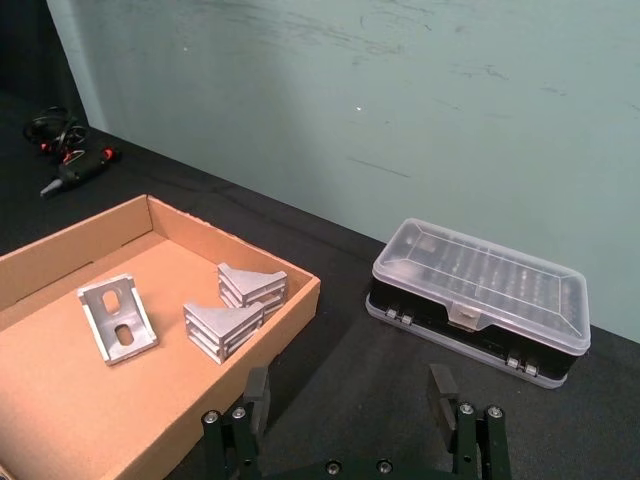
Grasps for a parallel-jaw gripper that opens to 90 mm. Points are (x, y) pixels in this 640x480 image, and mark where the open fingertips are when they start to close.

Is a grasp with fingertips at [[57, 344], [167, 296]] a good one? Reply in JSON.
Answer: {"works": true}

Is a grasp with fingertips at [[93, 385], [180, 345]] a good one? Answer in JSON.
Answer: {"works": false, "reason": "misses"}

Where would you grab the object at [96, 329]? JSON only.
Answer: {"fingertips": [[71, 331], [154, 299]]}

